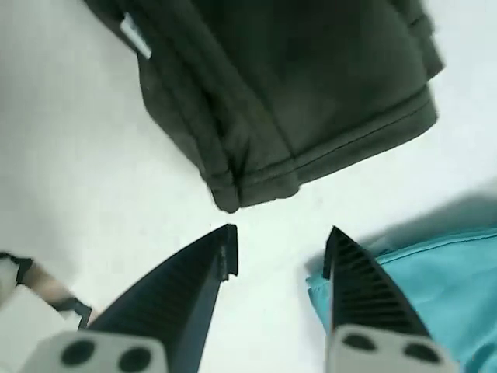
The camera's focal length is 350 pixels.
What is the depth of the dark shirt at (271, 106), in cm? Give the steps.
True size ~ 15.1 cm
Opposite edges: (145, 106), (434, 106)
Apparent size = 434 - 145 = 289 px
Depth = focal length * true size / apparent size = 350 * 15.1 / 289 = 18.3 cm
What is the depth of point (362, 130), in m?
0.186
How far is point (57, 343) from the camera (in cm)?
7.2
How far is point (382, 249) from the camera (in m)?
0.225
